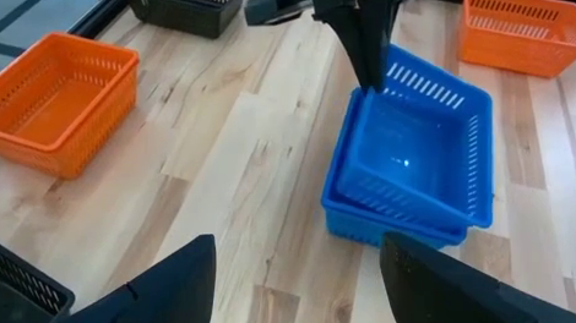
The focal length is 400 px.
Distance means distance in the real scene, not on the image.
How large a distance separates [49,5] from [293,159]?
7.450 feet

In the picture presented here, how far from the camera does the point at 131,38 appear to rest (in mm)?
545

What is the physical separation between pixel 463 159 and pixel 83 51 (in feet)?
1.36

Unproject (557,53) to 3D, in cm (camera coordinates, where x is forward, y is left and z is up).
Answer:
(52.6, -33.7, 13.5)

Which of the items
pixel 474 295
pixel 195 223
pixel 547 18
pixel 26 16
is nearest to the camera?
pixel 474 295

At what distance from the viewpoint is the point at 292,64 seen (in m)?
0.54

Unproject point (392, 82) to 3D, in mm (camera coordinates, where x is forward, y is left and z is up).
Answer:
(404, -103, 77)

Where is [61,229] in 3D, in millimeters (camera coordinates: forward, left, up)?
(347, 208, -62)

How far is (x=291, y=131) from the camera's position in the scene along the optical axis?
0.46 m

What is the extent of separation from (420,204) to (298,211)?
0.402 ft

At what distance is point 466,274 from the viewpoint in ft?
0.26

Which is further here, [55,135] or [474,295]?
[55,135]

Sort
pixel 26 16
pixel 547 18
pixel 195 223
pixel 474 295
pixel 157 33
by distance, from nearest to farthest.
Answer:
pixel 474 295 → pixel 195 223 → pixel 157 33 → pixel 547 18 → pixel 26 16

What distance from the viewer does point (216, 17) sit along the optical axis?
0.53 metres

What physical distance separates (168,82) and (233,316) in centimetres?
30.5

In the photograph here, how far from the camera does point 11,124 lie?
1.299 feet

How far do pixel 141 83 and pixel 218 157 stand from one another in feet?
0.51

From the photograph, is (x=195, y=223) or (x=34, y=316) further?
(x=195, y=223)

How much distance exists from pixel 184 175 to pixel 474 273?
13.81 inches

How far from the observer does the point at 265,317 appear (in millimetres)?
315

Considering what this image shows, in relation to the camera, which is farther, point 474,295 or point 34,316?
point 34,316

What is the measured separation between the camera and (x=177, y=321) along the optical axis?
7.0 cm

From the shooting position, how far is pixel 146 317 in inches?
2.35
